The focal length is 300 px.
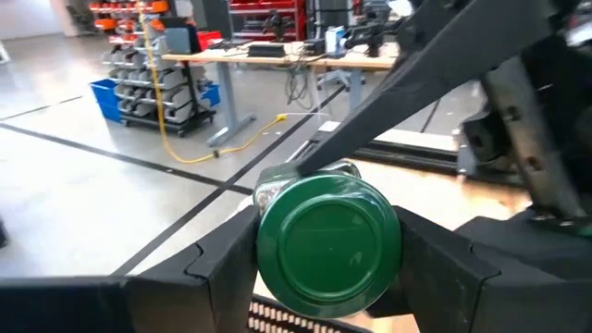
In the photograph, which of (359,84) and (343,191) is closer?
(343,191)

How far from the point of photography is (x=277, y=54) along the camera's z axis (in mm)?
2056

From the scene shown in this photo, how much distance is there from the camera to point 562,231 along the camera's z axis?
10.3cm

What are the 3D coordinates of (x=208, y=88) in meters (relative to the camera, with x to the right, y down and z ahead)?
(-0.986, -0.887, 3.278)

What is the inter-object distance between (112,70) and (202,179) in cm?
166.2

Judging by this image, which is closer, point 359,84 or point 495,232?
point 495,232

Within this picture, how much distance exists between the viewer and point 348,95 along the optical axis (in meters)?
3.61

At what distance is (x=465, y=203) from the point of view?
0.51 meters

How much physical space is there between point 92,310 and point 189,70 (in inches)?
119.56

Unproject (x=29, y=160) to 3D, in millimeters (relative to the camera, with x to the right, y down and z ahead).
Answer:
(-2363, -76, 2598)

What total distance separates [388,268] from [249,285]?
0.04 m

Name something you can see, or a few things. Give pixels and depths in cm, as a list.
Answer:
- green-lidded jar (328,242): 8.6 cm

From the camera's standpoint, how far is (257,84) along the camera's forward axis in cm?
431.3

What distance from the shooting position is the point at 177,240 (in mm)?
1680

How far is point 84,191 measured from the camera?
7.023 ft

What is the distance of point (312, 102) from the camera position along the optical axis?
353.6cm

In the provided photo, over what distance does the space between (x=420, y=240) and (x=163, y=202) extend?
84.62 inches

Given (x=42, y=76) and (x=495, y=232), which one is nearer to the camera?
(x=495, y=232)
